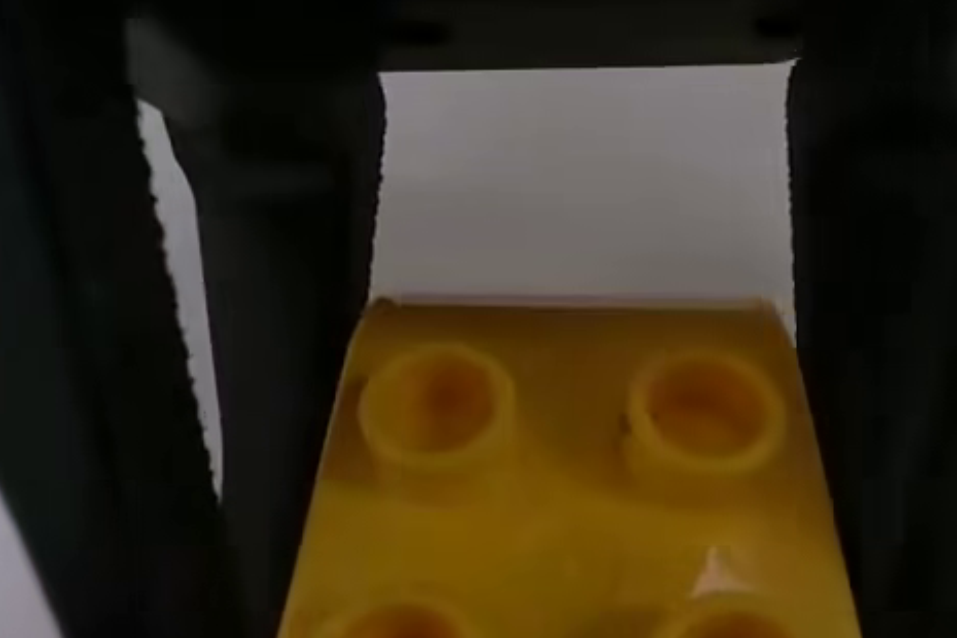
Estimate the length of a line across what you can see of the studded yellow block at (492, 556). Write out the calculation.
Actual size ~ 3.9 cm
Opposite edges: (301, 556), (840, 556)
Apparent size = 840 - 301 = 539 px
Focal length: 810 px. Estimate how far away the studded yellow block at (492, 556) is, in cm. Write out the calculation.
Depth = focal length * actual size / apparent size = 810 * 3.9 / 539 = 5.9 cm
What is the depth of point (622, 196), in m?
0.154
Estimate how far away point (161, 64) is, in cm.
6.4
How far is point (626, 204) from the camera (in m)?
0.153
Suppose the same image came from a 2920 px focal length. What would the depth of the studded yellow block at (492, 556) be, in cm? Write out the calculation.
Depth = focal length * actual size / apparent size = 2920 * 3.9 / 539 = 21.1 cm
